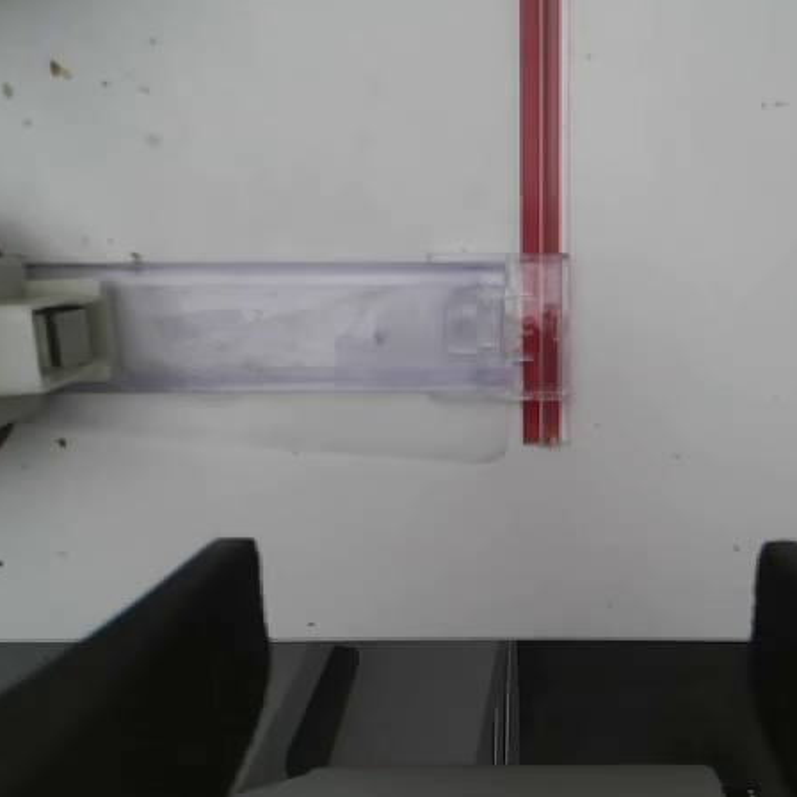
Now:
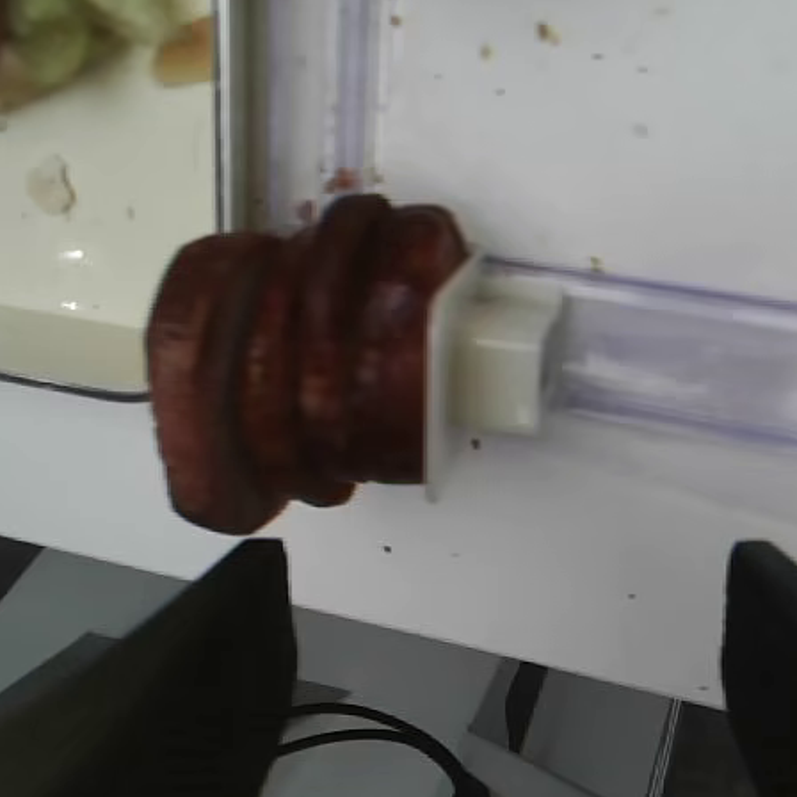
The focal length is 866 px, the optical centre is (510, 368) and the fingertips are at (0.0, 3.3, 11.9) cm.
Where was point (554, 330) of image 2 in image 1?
[77, 309]
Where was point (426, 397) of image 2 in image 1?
out of view
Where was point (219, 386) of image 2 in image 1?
out of view
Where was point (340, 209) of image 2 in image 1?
out of view
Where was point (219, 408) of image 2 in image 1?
out of view
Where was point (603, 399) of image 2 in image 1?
[163, 376]
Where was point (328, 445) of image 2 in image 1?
out of view
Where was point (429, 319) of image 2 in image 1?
out of view
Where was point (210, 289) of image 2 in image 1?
out of view
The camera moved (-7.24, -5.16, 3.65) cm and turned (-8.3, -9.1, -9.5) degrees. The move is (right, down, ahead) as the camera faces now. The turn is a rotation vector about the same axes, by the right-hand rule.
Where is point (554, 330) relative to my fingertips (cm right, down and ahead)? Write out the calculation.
In image 1: (77, 309)
Lens distortion: small
Without the rotation = (77, 309) rotated by (8.3, 9.1, 9.5) degrees = (253, 131)
Parallax in x = 253 − 554 = -301 px
Pixels from centre = 253 − 510 = -257 px
Depth = (focal length × move right − pixels from centre × move ahead) ÷ parallax = (866 × (-7.24) − (-257) × 3.65) ÷ (-301) = (-6269.84 − (-938.05)) ÷ (-301) = -5331.79 ÷ (-301) = 17.7 cm
Right of the camera = (x − centre x) × depth ÷ focal length = (554 − 510) × 17.7 ÷ 866 = 0.9 cm
Down from the camera = (y − centre y) × depth ÷ focal length = (330 − 368) × 17.7 ÷ 866 = -0.8 cm
From the fingertips = (right, down, depth) − fingertips = (0.9, -0.8, 17.7) − (0.0, 3.3, 11.9) = (0.9, -4.1, 5.8) cm
If I closed now, would that point be between the fingertips? no
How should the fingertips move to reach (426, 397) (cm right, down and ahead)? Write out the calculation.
In image 1: out of view, so can't triangulate
Estimated depth ≈ 15.4 cm
Right of the camera = (x − centre x) × depth ÷ focal length = (426 − 510) × 15.4 ÷ 866 = -1.5 cm
Down from the camera = (y − centre y) × depth ÷ focal length = (397 − 368) × 15.4 ÷ 866 = 0.5 cm
From the fingertips = (right, down, depth) − fingertips = (-1.5, 0.5, 15.4) − (0.0, 3.3, 11.9) = (-1.5, -2.8, 3.5) cm
If I closed now, would that point be between the fingertips? no
